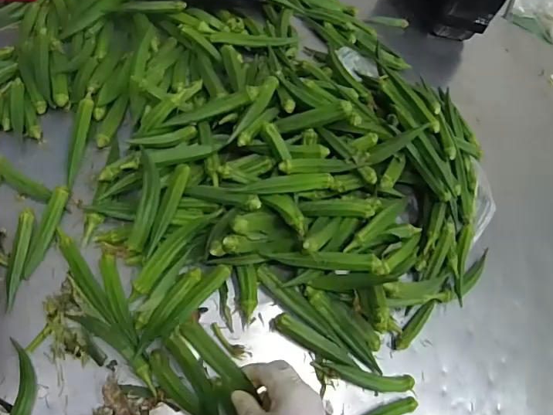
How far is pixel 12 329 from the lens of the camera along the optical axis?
1.424ft

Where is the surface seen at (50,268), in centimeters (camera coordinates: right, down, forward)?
(-24.7, 6.5, 47.6)

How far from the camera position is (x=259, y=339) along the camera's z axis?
51.4 centimetres

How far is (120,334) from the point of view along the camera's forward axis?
45.7cm

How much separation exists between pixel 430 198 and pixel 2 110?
0.599 metres

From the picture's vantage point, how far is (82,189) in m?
0.528

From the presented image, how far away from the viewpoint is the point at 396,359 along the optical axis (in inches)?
22.21

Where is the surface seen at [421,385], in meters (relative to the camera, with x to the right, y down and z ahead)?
(0.199, 0.214, 0.563)

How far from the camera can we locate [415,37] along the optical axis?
939 millimetres

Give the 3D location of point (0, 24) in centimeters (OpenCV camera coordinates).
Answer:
(-41.0, -31.1, 62.2)

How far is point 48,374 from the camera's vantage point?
0.422 metres

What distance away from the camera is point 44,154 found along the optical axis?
21.14 inches

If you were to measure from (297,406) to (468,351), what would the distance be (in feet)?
1.128

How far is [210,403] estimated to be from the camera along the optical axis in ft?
1.486
